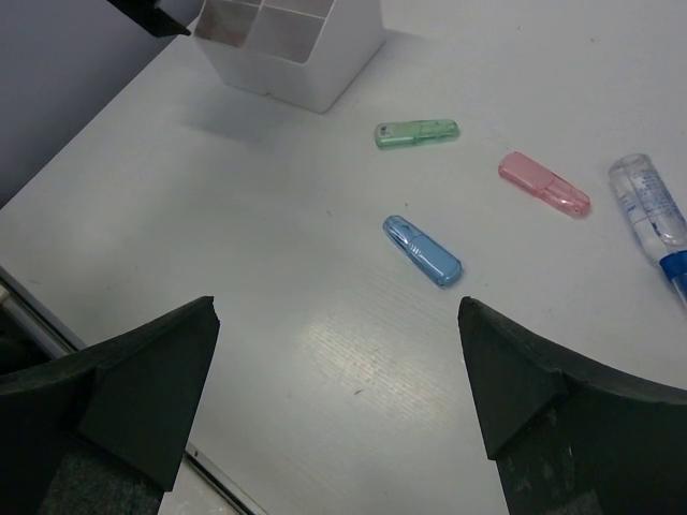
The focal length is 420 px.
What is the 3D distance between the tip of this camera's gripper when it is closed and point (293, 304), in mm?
241

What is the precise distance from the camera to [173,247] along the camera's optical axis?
1.482 feet

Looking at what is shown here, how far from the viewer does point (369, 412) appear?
32.3cm

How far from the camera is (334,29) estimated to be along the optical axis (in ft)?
1.448

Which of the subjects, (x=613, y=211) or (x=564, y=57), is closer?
(x=613, y=211)

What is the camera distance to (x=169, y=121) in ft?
1.840

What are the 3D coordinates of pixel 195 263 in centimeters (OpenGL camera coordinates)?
(-16.2, -0.9, -43.3)

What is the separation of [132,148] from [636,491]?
619 millimetres

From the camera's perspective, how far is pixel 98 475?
0.082 meters

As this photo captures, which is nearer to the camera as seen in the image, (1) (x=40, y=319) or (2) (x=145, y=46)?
(1) (x=40, y=319)

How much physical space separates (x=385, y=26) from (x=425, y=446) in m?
0.502

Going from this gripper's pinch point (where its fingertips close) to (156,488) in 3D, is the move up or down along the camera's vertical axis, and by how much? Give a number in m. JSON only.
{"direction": "down", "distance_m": 0.040}

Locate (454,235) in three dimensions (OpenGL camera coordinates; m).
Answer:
(0.091, 0.017, -0.377)

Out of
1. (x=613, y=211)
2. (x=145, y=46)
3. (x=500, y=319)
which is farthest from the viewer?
(x=145, y=46)

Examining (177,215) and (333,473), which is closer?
(333,473)

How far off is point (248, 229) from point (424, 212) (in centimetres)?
18.1

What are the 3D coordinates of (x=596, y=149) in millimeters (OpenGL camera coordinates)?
(224, 97, -385)

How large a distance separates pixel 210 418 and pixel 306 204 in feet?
0.720

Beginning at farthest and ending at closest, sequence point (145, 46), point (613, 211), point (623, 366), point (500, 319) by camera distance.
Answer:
1. point (145, 46)
2. point (613, 211)
3. point (623, 366)
4. point (500, 319)

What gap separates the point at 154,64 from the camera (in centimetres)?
64.2

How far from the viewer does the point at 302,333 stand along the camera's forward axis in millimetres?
368

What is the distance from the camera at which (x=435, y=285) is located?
359 millimetres

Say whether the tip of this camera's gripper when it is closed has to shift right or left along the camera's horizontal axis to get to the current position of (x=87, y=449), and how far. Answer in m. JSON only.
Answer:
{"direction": "left", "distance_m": 0.044}

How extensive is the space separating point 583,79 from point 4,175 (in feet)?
2.452

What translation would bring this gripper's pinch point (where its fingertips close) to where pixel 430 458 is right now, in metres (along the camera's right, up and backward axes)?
(0.061, -0.126, -0.148)

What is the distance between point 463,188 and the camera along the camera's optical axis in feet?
1.308

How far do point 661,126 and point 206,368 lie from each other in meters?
0.437
